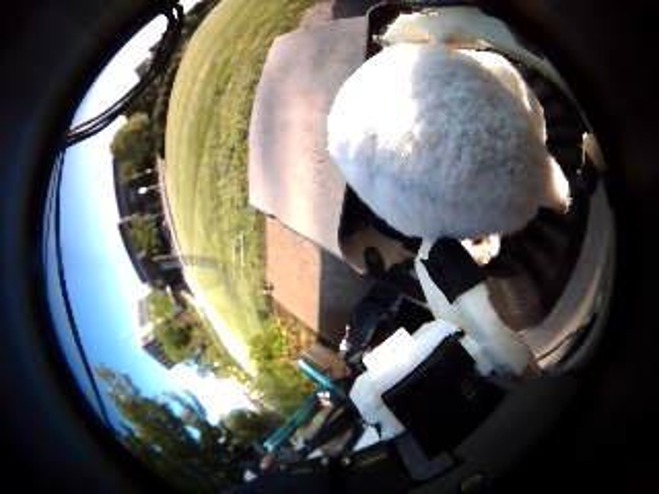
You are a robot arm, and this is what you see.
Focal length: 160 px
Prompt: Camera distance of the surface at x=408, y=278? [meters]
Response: It's about 0.186 meters away.

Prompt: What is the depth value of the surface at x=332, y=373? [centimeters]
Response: Maybe 29.1 centimeters.

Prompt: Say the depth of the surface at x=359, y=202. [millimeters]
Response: I'd estimate 179 millimeters.

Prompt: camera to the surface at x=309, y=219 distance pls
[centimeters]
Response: Estimated at 39.7 centimeters.

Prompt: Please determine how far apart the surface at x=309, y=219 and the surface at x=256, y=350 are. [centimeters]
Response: approx 210.3 centimeters

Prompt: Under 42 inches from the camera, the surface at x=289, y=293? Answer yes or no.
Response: no

